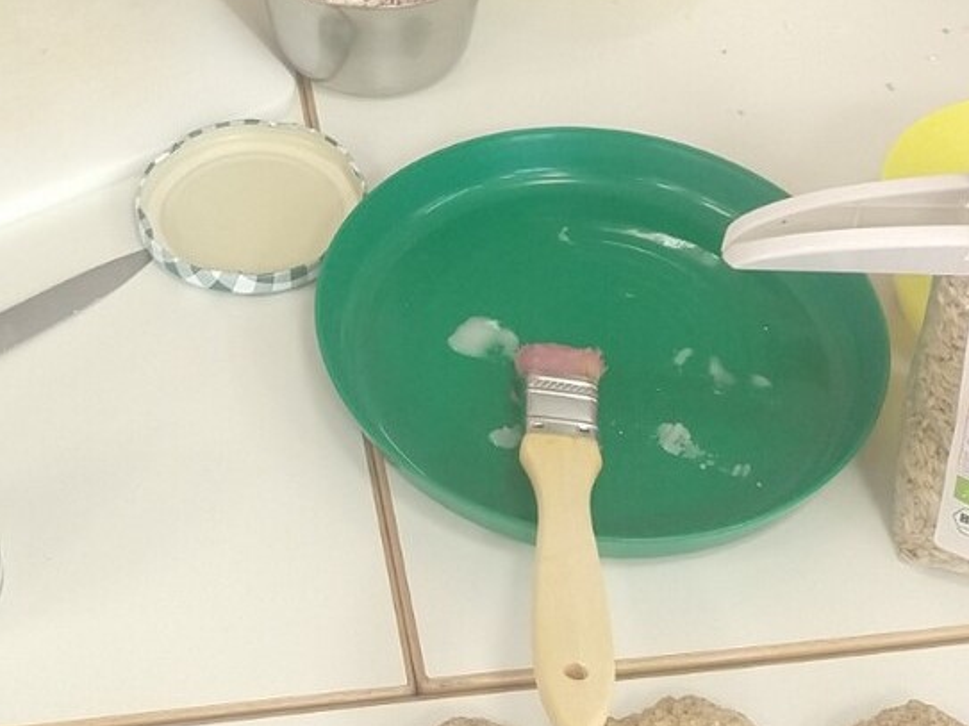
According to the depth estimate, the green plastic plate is 0.90 m from the camera.
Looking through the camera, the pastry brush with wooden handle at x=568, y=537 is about 0.77 m away.
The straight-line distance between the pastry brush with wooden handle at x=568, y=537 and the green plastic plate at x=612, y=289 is 0.16 m.
